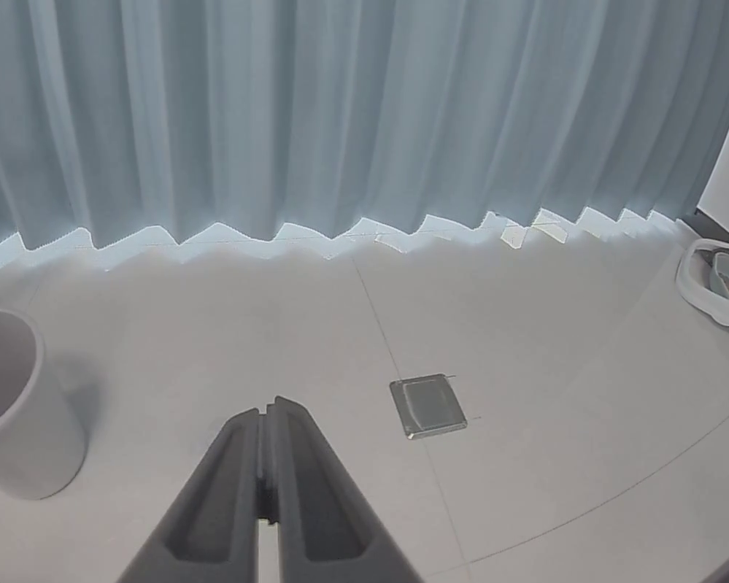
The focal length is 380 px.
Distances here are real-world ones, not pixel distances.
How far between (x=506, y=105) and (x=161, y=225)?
2.973ft

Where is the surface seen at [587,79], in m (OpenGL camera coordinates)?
(0.580, 0.486, -0.805)

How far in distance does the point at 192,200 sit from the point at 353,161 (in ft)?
1.283

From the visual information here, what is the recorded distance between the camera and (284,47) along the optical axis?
24.61 inches

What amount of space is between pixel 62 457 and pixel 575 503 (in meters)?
0.783

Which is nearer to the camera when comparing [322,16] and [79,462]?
[79,462]

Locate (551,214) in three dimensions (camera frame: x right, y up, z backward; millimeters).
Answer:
(598, 222, -1160)

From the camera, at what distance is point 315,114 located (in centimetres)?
75.9

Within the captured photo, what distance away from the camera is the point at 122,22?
52.6cm

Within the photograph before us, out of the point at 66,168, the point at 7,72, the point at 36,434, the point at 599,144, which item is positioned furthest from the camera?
the point at 599,144

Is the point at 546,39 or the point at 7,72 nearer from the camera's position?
the point at 7,72

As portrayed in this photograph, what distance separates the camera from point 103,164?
668 mm

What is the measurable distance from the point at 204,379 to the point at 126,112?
59.1 centimetres

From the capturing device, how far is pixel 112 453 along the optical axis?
50.1 cm

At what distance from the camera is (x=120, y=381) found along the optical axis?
592 millimetres

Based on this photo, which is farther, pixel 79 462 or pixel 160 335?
pixel 160 335

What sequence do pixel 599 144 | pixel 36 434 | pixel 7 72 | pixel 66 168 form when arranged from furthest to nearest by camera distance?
pixel 599 144 → pixel 66 168 → pixel 7 72 → pixel 36 434

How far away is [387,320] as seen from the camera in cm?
81.9

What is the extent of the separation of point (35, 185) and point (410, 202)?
3.068 feet

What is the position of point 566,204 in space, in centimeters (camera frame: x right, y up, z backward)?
(61.9, 23.6, -109.4)

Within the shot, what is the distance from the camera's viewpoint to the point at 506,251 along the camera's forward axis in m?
1.060

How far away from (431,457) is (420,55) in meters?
0.774

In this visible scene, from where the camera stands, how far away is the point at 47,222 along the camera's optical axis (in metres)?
0.715
